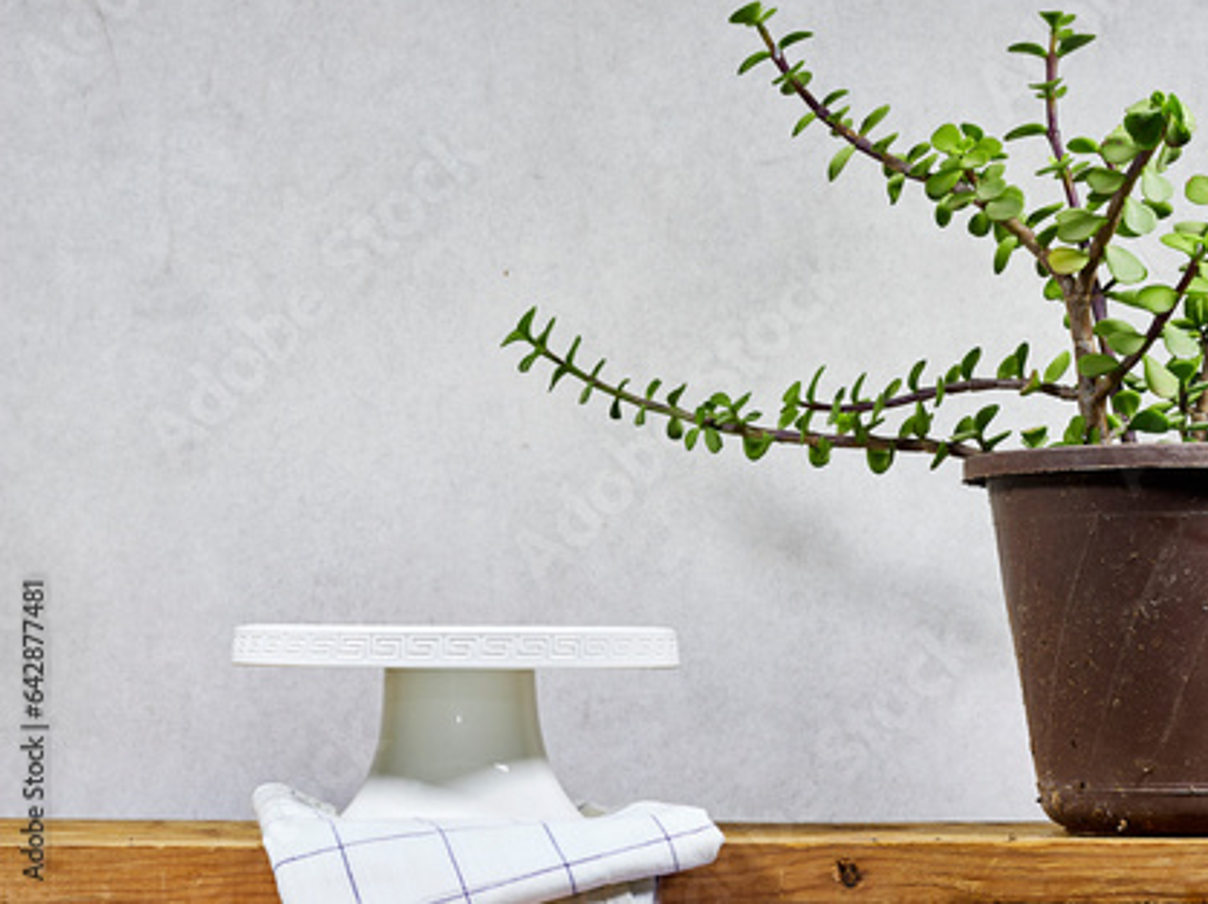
Is the potted plant at 1102,506 more in the foreground than point 489,93? Yes.
Measured from the camera, is the cake stand top plate farther than point 634,102? No.
How far is the elephant bush plant at 1076,258 from me, looking through this camera? About 133 centimetres.
The white cake stand is how far from the camera? About 132 centimetres.
Compute the depth of the folded cloth at 478,853 in camera coordinates. About 125 centimetres.
